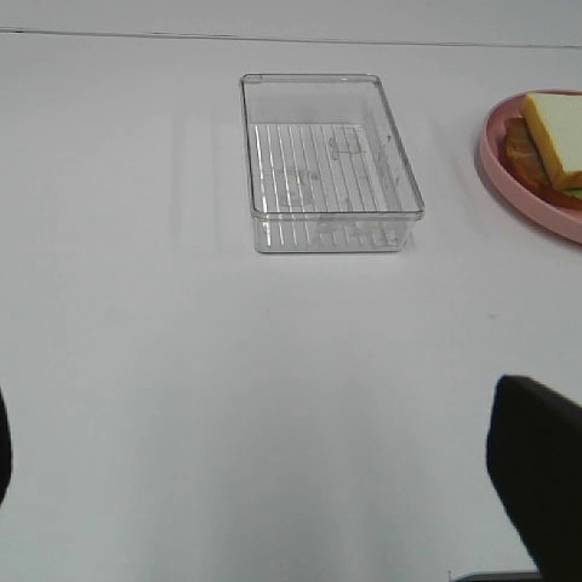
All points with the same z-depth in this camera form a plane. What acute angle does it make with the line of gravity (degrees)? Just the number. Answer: 52
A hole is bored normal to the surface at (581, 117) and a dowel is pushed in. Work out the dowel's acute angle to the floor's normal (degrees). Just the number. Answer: 4
